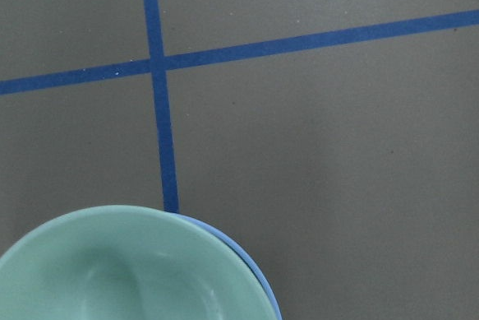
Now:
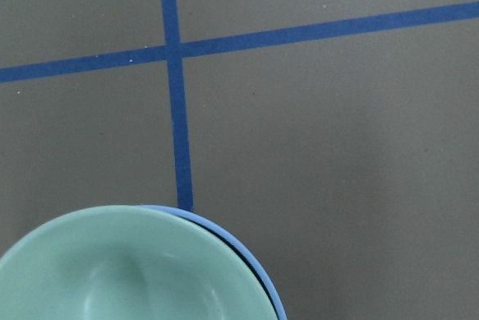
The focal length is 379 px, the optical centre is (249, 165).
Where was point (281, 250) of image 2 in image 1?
[325, 198]
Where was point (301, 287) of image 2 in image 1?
[347, 234]
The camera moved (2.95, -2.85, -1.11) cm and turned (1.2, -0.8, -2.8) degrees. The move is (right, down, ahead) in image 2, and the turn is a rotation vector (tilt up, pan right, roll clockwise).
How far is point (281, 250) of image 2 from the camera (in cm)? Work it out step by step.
Same point in image 1: (325, 198)
Lens distortion: small
Without the rotation = (325, 198) rotated by (-1.2, 0.8, 2.8) degrees = (329, 210)
Disparity in x = 329 - 281 = 48 px
Pixels from centre = 329 - 249 = 80 px
Depth = (focal length * move right - pixels from centre * move ahead) / disparity = (379 * 2.95 - 80 * (-1.11)) / 48 = (1118.05 - (-88.8)) / 48 = 1206.85 / 48 = 25.1 cm
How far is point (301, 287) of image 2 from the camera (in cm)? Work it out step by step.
Same point in image 1: (347, 234)
Lens distortion: small
Without the rotation = (347, 234) rotated by (-1.2, 0.8, 2.8) degrees = (349, 247)
Disparity in x = 349 - 301 = 48 px
Pixels from centre = 349 - 249 = 100 px
Depth = (focal length * move right - pixels from centre * move ahead) / disparity = (379 * 2.95 - 100 * (-1.11)) / 48 = (1118.05 - (-111)) / 48 = 1229.05 / 48 = 25.6 cm
